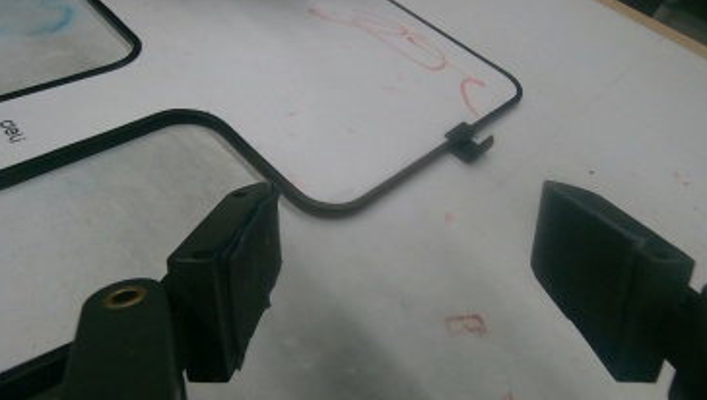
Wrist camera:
What's the distance to the board at pixel (255, 72) from the camera position in mm? Tell me briefly. It's roughly 204 mm from the lens.
What distance is the scribbles at pixel (404, 49) from the camera at in mm? Tell me briefly. The depth is 243 mm.
Report the depth value at the spot at (303, 249). Use mm. Tell me briefly. I'd estimate 150 mm.
Please tell me whether the spot at (20, 224) or the spot at (678, 8) is farther from the camera. Tell me briefly. The spot at (678, 8), it's more distant.
Can you tell me which is farther away, the spot at (311, 300) or the spot at (154, 45)? Tell me briefly. It's the spot at (154, 45).
camera to the spot at (4, 131) distance pls
Use mm. Tell me briefly. 157 mm, roughly.
Is the gap between the camera and the spot at (72, 142) smaller than 60 mm? (Y/N) N
